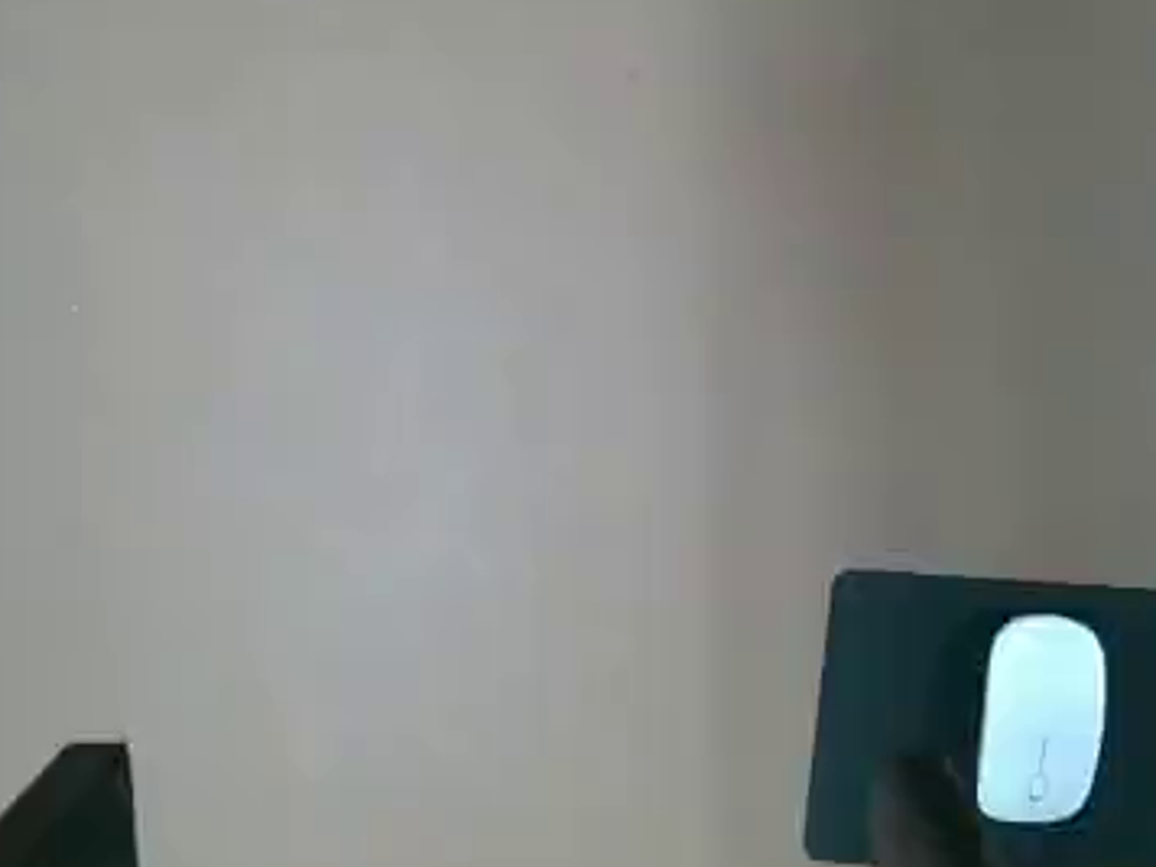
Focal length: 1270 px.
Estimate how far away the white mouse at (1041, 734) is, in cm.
65.9
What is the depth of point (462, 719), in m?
0.649
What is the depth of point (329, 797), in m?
0.660
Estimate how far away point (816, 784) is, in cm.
65.0
